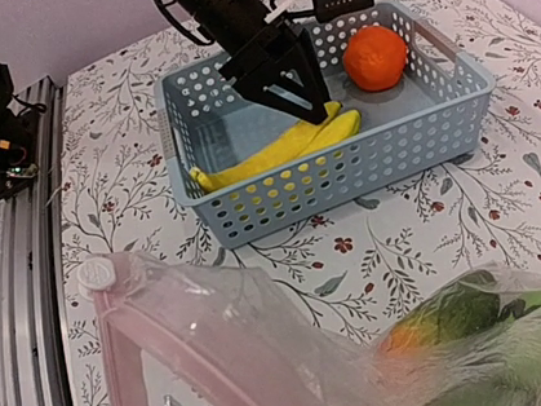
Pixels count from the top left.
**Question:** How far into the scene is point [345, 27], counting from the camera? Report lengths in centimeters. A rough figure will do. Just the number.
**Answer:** 49

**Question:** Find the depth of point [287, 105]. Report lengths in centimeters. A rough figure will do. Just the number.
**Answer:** 39

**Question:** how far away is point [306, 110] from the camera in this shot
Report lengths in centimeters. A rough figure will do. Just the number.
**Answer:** 40

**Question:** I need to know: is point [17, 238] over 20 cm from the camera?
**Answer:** Yes.

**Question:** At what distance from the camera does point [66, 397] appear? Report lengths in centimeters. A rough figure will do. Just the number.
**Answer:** 35

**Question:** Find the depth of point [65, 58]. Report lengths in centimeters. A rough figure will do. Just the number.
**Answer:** 76

